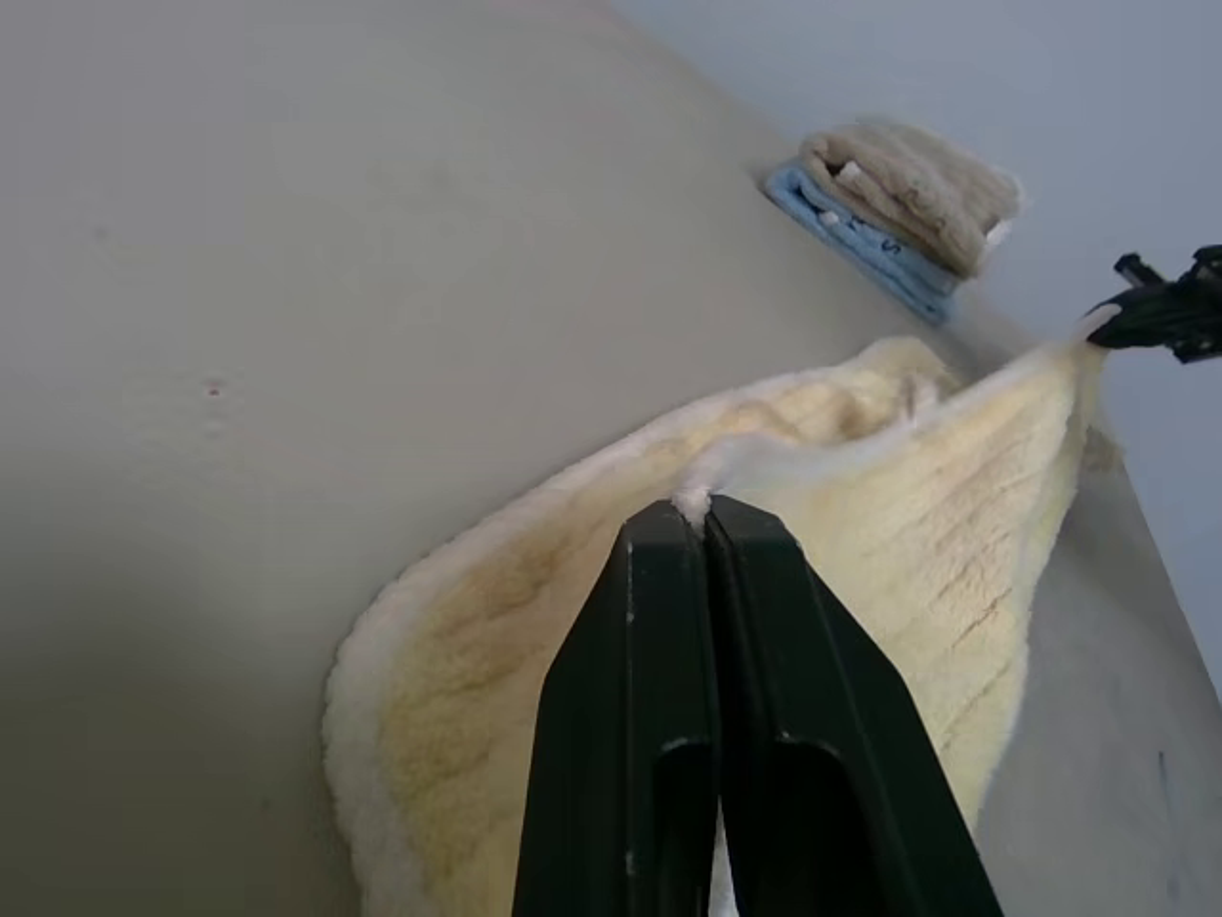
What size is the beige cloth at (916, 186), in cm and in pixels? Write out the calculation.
Real size ≈ 13.1 cm
Opposite edges: (823, 132), (996, 232)
Size in the image = sqrt((996 - 823)^2 + (232 - 132)^2) = 200 px
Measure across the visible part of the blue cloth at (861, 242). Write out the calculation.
Real size ≈ 15.3 cm
Opposite edges: (769, 176), (951, 306)
Size in the image = sqrt((951 - 769)^2 + (306 - 176)^2) = 224 px
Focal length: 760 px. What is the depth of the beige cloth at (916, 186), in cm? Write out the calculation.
Depth = focal length * real size / size in the image = 760 * 13.1 / 200 = 49.8 cm
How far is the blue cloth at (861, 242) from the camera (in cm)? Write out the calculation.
Depth = focal length * real size / size in the image = 760 * 15.3 / 224 = 51.9 cm
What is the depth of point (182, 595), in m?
0.12
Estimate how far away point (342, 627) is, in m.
0.13
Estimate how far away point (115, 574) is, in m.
0.12
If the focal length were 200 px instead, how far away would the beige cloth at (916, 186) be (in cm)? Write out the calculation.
Depth = focal length * real size / size in the image = 200 * 13.1 / 200 = 13.1 cm
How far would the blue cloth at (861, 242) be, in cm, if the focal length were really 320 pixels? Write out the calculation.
Depth = focal length * real size / size in the image = 320 * 15.3 / 224 = 21.9 cm
